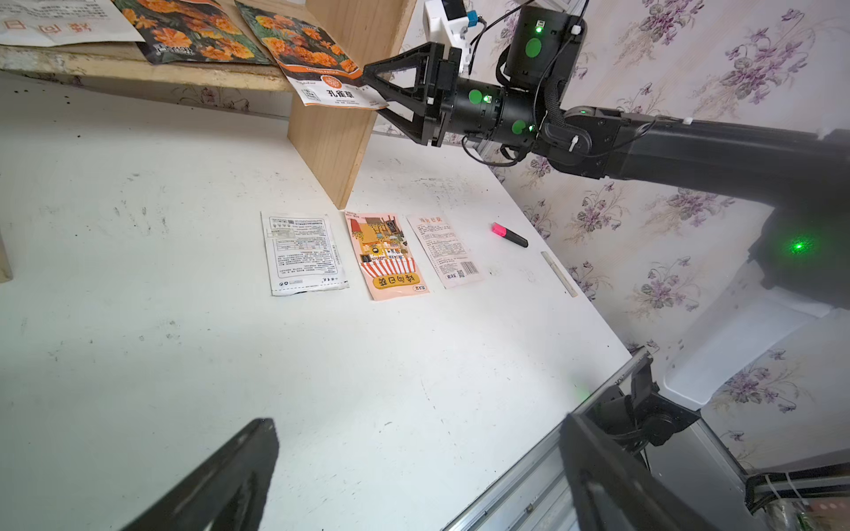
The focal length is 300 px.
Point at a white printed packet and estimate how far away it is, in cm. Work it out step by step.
Pixel: (305, 266)
Edge pixels: (267, 255), (335, 246)
Apparent size = √((335 − 267)² + (255 − 246)²) = 69 px
Actual size ≈ 10.1 cm
Depth = focal length × actual size ÷ apparent size = 300 × 10.1 ÷ 69 = 43.9 cm
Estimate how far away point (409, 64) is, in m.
0.310
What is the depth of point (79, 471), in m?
0.242
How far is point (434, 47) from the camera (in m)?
0.295
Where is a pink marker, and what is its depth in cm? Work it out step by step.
Pixel: (506, 233)
Edge pixels: (492, 226), (527, 245)
Apparent size = √((527 − 492)² + (245 − 226)²) = 40 px
Actual size ≈ 10.4 cm
Depth = focal length × actual size ÷ apparent size = 300 × 10.4 ÷ 40 = 78.0 cm
